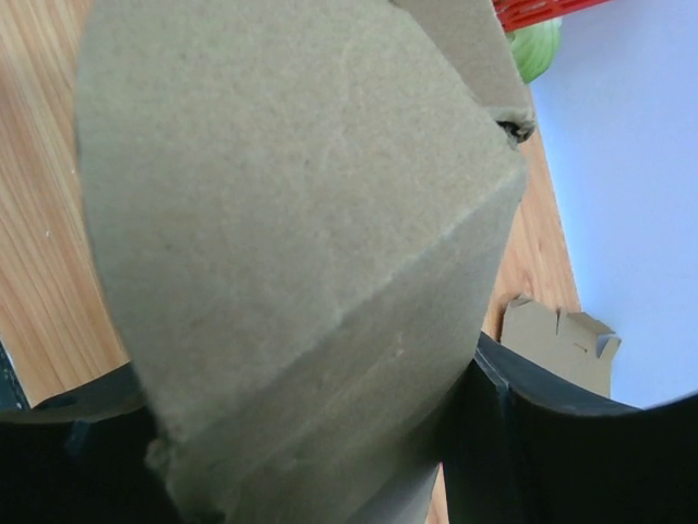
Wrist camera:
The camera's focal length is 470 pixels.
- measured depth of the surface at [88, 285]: 25.7 cm
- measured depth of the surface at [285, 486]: 7.3 cm
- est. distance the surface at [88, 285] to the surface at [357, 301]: 24.5 cm
